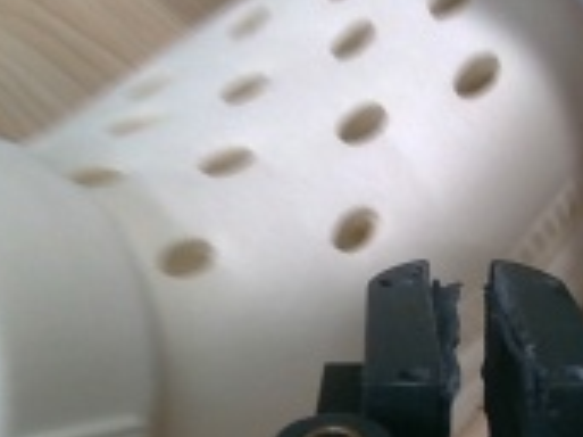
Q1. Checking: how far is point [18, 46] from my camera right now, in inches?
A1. approx. 11.6 in

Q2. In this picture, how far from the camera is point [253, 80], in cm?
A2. approx. 14.5 cm

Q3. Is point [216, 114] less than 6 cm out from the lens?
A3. no

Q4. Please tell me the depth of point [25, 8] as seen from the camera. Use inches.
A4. approx. 12.1 in

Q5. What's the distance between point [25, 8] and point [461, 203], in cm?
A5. approx. 24.1 cm

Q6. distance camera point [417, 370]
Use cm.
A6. approx. 7.5 cm

